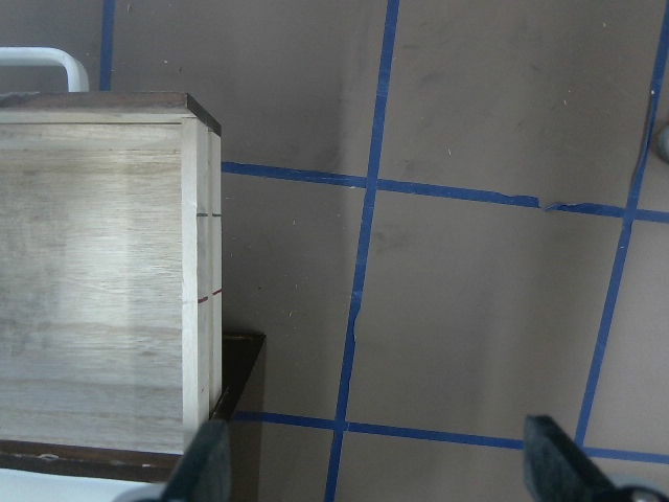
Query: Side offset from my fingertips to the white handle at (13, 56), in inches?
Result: Should be 8.2 inches left.
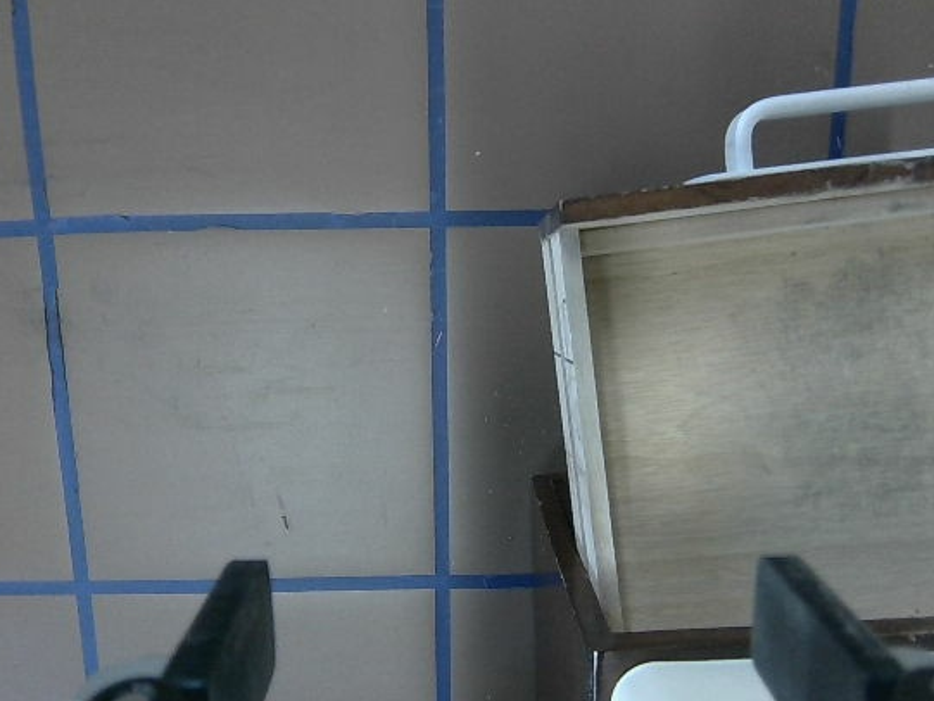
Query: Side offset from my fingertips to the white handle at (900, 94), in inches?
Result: Should be 6.8 inches right.
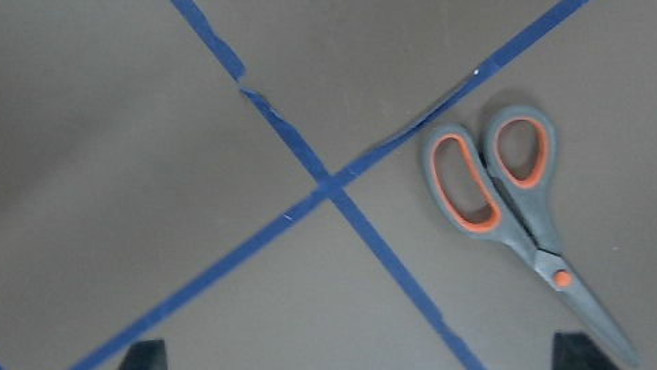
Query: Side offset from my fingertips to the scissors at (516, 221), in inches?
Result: Should be 4.2 inches right.
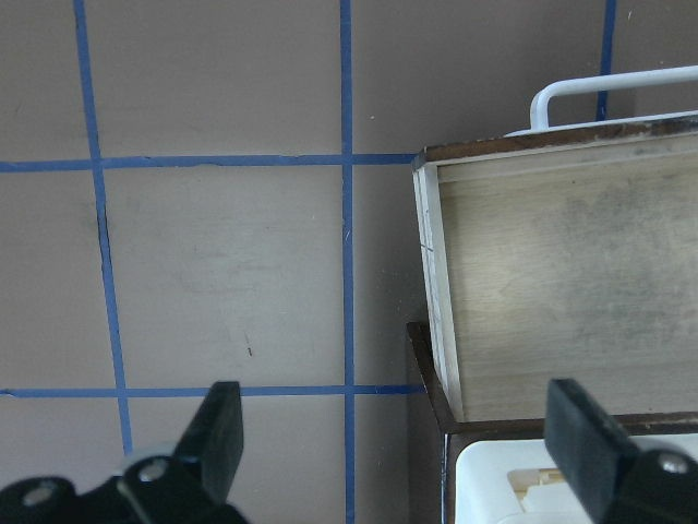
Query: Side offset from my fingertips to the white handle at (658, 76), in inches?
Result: Should be 7.2 inches right.
